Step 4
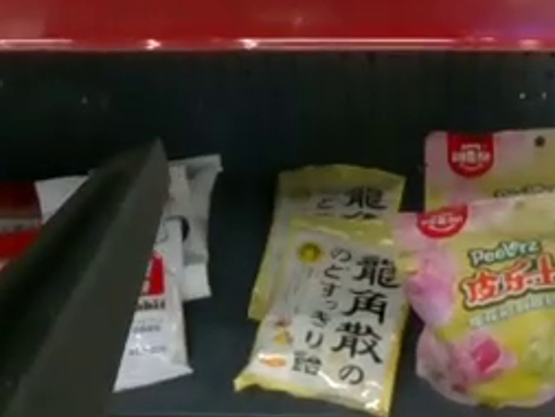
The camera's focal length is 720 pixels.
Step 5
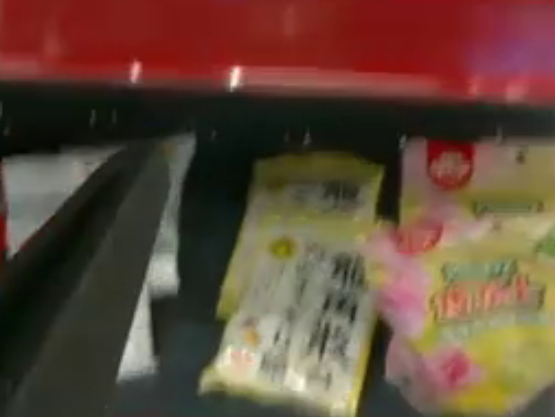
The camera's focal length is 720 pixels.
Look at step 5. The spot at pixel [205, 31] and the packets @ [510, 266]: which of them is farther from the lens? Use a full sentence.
Given the spot at pixel [205, 31] and the packets @ [510, 266], the farther one from the lens is the packets @ [510, 266].
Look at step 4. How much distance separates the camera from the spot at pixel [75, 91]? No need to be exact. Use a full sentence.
Along the camera's viewing axis, the spot at pixel [75, 91] is 31in out.
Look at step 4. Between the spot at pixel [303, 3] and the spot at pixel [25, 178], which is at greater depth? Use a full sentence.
Of the spot at pixel [303, 3] and the spot at pixel [25, 178], the one farther from the camera is the spot at pixel [25, 178].
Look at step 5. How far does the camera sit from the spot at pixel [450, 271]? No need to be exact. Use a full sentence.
The z-distance from the camera to the spot at pixel [450, 271] is 19in.
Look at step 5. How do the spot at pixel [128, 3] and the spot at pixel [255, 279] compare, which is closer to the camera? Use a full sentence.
Of the spot at pixel [128, 3] and the spot at pixel [255, 279], nearest the camera position is the spot at pixel [128, 3].
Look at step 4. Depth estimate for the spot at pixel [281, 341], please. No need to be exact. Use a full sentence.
The distance from the camera to the spot at pixel [281, 341] is 25in.
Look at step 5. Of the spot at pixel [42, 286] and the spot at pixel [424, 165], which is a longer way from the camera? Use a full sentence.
From the camera's viewpoint, the farther of the spot at pixel [42, 286] and the spot at pixel [424, 165] is the spot at pixel [424, 165].
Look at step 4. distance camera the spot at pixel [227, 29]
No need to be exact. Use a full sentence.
From where the picture was taken, the spot at pixel [227, 29] is about 12in away.
